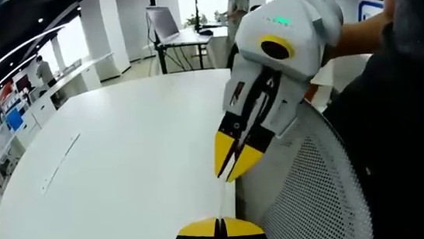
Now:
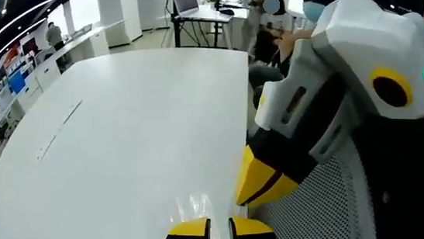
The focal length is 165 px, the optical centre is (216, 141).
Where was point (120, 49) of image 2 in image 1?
[111, 81]
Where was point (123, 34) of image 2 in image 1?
[113, 67]
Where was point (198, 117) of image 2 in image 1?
[188, 135]
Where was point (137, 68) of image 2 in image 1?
[129, 98]
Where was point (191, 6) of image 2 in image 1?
[172, 32]
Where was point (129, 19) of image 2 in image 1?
[116, 51]
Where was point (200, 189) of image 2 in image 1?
[196, 199]
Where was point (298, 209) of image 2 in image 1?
[291, 203]
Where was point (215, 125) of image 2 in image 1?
[204, 140]
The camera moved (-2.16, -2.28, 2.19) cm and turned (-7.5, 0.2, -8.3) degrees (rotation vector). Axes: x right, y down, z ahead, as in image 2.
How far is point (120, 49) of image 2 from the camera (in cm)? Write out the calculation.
In image 1: (111, 81)
Lens distortion: too large to triangulate
Depth by eye: about 295.8 cm
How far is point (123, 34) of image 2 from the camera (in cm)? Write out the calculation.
In image 1: (113, 67)
Lens distortion: too large to triangulate
Depth by eye: about 291.6 cm
